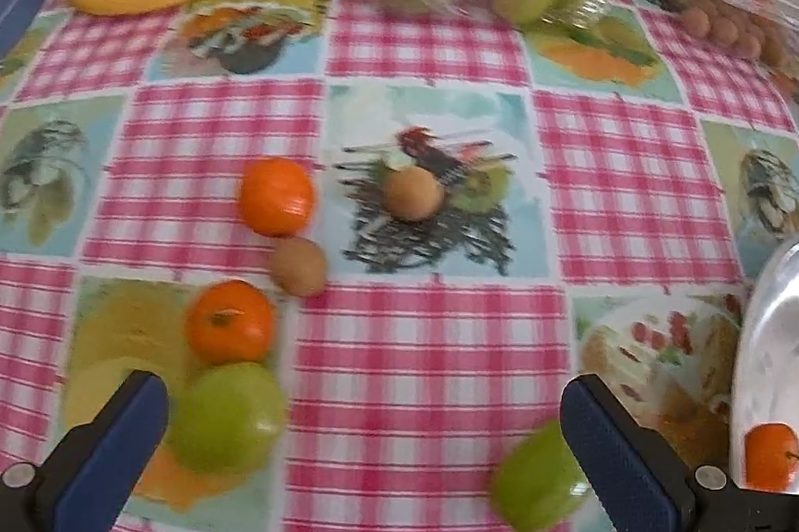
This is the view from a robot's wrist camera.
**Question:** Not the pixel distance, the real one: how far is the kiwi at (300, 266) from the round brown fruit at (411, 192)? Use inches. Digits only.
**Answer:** 2.4

